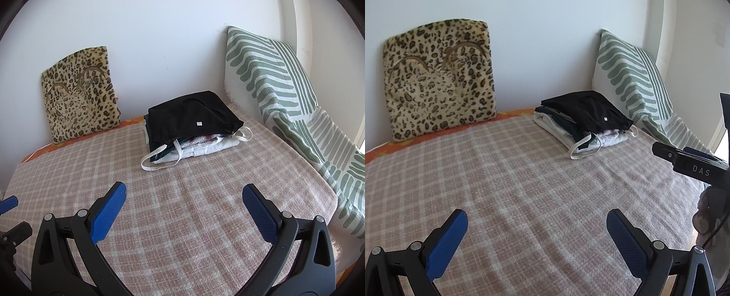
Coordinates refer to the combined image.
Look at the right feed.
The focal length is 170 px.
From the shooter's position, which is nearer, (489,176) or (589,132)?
(489,176)

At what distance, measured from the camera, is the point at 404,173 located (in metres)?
0.27

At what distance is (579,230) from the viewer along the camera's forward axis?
0.23 m

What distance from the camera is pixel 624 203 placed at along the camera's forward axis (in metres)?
0.28

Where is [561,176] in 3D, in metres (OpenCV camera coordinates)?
(0.028, 0.056, 0.324)

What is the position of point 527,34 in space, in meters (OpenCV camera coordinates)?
(-0.069, -0.436, 0.524)

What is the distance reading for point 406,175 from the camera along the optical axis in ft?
0.86

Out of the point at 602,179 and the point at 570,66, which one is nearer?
the point at 602,179

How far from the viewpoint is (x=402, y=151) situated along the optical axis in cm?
32.5

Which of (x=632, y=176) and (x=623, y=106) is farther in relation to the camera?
(x=623, y=106)

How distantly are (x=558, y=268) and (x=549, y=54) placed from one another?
0.70 meters

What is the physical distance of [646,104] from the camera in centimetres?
71.1

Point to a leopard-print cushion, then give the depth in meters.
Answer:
(437, 78), 0.385 meters

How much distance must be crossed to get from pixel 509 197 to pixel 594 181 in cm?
17.0

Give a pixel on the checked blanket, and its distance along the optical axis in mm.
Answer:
[500,177], 303 mm

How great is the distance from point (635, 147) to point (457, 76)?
1.891 feet

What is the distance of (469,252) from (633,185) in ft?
1.10

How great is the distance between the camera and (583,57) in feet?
2.31

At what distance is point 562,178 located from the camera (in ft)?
1.05
